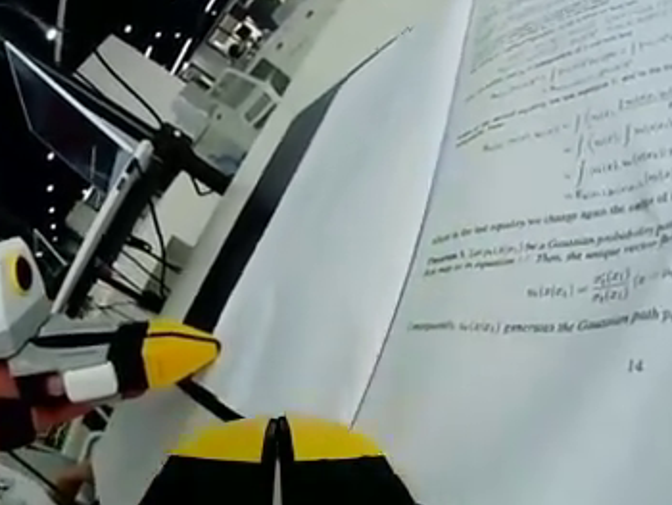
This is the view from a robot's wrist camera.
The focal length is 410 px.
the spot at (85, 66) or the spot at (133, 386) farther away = the spot at (85, 66)
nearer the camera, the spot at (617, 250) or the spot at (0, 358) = the spot at (617, 250)
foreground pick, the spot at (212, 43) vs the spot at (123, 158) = the spot at (123, 158)
